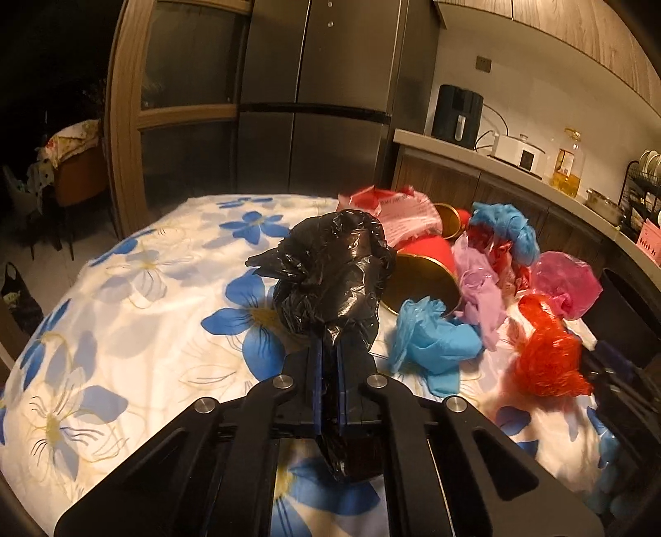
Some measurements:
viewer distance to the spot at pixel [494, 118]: 0.966 metres
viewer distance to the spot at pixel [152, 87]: 0.626 metres
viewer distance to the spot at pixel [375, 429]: 0.061 metres
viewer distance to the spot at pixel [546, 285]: 0.251 metres
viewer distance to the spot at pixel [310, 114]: 0.824 metres
